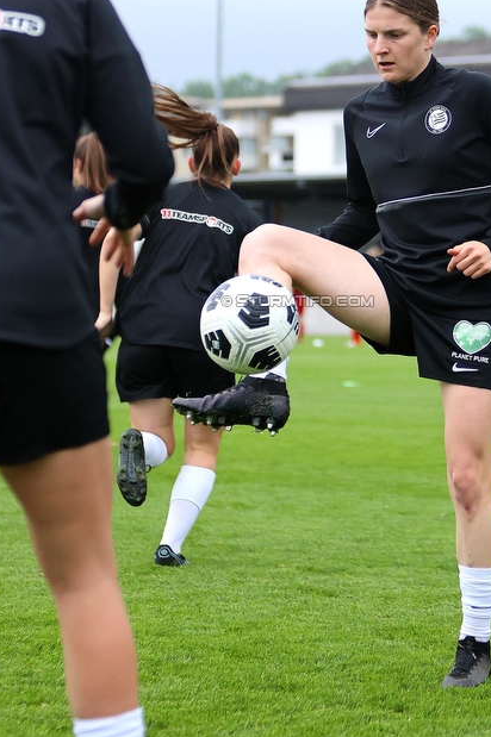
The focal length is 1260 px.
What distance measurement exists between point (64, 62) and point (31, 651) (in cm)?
270

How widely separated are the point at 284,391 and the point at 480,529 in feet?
2.70

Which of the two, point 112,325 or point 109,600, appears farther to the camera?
point 112,325

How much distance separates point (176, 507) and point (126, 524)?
1260mm

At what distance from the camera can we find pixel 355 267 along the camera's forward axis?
166 inches

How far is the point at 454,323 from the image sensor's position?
4.21m

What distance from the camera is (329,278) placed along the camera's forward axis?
4.11 metres

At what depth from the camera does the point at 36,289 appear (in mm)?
2417

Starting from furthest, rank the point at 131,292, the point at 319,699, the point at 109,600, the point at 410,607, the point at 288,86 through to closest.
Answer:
the point at 288,86 → the point at 131,292 → the point at 410,607 → the point at 319,699 → the point at 109,600

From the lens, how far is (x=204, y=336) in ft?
12.9

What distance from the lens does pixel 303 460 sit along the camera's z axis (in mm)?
10451

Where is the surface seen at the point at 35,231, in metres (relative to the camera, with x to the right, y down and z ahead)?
(-0.40, -0.26, 2.43)

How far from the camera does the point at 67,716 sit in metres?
3.88

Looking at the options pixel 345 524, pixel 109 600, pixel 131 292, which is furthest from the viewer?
pixel 345 524

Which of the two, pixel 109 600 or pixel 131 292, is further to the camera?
pixel 131 292

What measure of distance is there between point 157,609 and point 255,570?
0.95 m

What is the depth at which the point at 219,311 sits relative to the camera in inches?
153

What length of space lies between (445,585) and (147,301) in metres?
1.99

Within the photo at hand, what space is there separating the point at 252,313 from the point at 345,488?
5.23 m

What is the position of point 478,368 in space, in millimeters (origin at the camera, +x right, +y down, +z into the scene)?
(774, 0, 4160)

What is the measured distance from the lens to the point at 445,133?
167 inches

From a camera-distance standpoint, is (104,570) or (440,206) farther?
(440,206)

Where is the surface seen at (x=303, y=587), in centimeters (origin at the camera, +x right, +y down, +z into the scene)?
(27, 100, 580)
